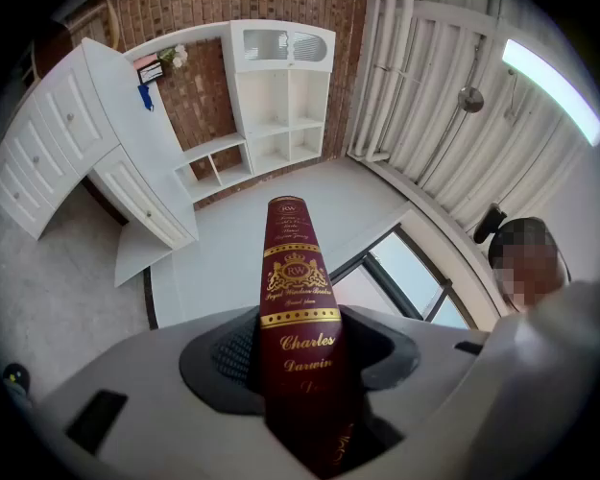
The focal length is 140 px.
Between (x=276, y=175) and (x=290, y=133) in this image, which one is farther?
(x=276, y=175)

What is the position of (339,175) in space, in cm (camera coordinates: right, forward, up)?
(46.4, 158.7, 76.7)

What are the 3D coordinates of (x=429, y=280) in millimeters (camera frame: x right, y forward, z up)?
(1470, 1286, -472)

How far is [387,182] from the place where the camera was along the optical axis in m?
1.582

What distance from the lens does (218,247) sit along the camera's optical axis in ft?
3.509

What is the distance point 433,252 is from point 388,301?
82.7cm

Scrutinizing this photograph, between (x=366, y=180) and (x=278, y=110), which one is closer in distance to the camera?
(x=278, y=110)

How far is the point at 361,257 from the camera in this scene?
1322 millimetres

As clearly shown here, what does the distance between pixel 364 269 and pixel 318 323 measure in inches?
55.95

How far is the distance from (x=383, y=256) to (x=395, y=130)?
151.8 centimetres

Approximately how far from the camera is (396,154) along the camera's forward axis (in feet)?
4.704

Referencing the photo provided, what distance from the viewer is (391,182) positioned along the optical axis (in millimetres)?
1492

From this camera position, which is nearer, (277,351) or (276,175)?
(277,351)

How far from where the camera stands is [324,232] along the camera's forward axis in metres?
1.152

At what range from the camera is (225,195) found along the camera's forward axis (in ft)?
4.322

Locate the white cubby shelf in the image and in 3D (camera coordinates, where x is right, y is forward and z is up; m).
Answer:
(283,118), at (-0.119, 0.849, 0.870)

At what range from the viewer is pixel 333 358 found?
0.247ft

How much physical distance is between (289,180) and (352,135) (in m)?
0.926
